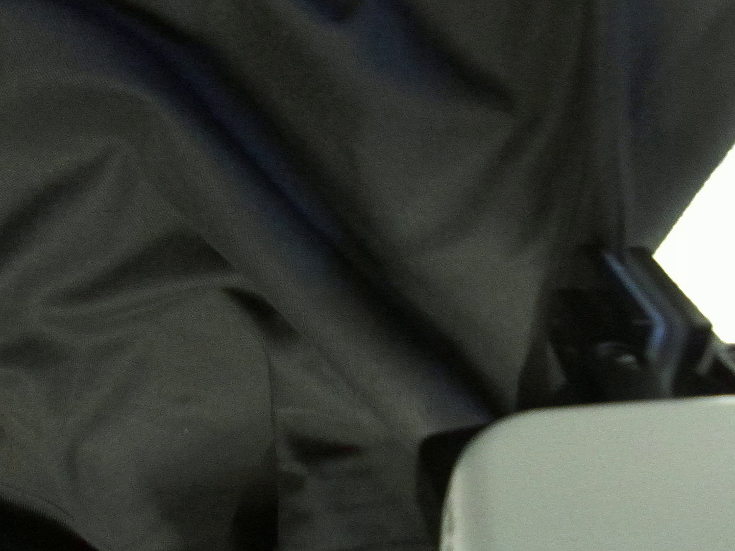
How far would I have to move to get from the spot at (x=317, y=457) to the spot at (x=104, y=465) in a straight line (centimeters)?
Roughly 9.2 centimeters.
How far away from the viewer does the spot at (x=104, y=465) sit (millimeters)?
Roughly 235 millimeters.
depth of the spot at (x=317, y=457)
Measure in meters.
Roughly 0.226 meters.
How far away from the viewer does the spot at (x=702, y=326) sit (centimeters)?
Roughly 11.3 centimeters.
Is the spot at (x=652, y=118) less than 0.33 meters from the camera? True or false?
True.
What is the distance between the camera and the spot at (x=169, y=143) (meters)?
Roughly 0.173 meters.
